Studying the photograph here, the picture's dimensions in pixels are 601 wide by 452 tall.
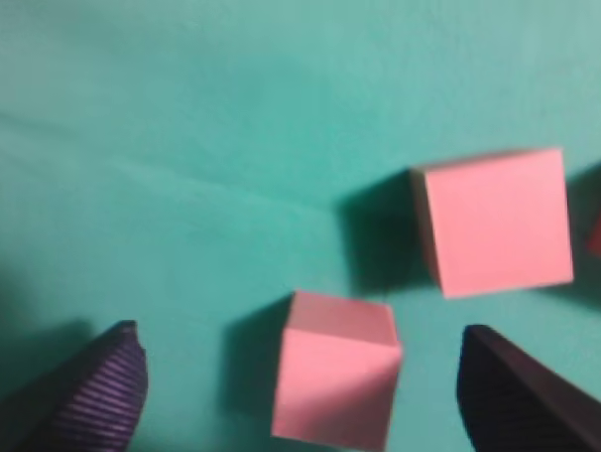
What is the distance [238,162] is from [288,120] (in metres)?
0.022

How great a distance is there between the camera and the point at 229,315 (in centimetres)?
17.3

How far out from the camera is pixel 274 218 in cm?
16.6

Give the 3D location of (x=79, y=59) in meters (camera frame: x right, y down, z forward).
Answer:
(-0.075, -0.057, 0.166)

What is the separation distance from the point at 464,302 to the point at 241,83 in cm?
10.3

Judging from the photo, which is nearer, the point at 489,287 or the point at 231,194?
the point at 489,287

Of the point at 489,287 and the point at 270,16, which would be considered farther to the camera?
the point at 270,16

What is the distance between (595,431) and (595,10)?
0.404ft

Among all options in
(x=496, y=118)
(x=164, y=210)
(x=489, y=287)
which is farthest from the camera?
(x=164, y=210)

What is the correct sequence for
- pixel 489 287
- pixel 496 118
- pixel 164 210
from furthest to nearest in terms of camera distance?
pixel 164 210 → pixel 496 118 → pixel 489 287

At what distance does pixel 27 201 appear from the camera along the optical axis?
6.99 inches

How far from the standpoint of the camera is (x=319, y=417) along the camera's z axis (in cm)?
13.4

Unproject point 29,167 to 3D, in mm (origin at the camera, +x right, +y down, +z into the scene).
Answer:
(-97, -21, 175)

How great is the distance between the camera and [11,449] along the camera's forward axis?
69 millimetres

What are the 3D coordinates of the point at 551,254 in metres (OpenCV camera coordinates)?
(0.065, 0.007, 0.127)

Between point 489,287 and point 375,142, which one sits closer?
point 489,287

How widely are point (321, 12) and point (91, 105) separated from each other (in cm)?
8.4

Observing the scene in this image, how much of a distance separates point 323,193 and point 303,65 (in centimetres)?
4.2

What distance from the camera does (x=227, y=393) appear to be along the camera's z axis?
17.8 centimetres

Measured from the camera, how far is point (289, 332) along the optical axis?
13.2cm

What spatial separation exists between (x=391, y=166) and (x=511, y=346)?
2.79 inches

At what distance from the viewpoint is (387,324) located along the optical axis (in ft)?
0.478

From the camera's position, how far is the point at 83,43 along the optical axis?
16.4 centimetres
